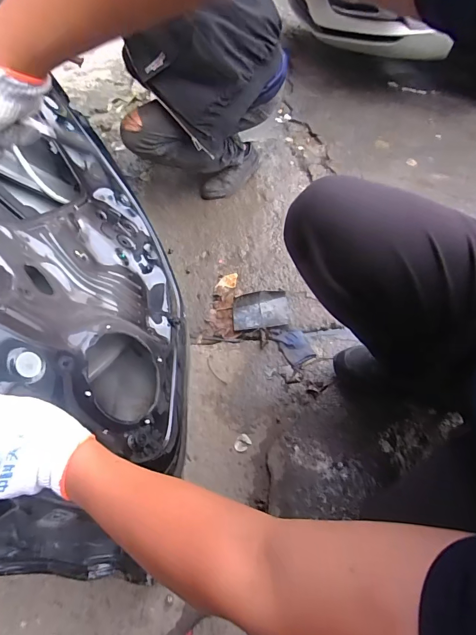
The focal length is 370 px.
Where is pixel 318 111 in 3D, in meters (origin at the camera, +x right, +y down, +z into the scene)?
(0.335, -0.855, 1.549)

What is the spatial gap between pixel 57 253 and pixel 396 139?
1278 mm

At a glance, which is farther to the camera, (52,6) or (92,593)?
(92,593)

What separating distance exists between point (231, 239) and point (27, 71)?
861 millimetres

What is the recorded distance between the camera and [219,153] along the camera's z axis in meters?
1.168

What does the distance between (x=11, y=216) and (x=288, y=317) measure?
614 mm

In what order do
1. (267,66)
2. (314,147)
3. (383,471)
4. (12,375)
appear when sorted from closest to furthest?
(12,375), (383,471), (267,66), (314,147)

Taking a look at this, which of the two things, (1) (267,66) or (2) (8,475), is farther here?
(1) (267,66)

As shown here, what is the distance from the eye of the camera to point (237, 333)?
2.996ft

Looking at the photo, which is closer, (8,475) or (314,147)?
(8,475)

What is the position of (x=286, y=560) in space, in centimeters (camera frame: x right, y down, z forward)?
(3.4, 16.8, 25.7)

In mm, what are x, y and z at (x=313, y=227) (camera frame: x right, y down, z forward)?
(100, -119, 494)

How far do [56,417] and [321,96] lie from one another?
5.615 feet

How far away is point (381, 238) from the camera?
1.610 feet

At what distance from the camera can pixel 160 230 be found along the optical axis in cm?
117.9

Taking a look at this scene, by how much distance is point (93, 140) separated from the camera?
2.914 feet

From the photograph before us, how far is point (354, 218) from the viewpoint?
49.3cm

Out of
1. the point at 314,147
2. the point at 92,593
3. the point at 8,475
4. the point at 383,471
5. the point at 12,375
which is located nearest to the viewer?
the point at 8,475

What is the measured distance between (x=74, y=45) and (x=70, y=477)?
38.6 centimetres

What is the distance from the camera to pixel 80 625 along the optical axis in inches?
21.63

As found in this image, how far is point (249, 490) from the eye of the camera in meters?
0.660

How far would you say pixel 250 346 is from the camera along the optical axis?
2.882ft

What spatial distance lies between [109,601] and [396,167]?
4.488 ft
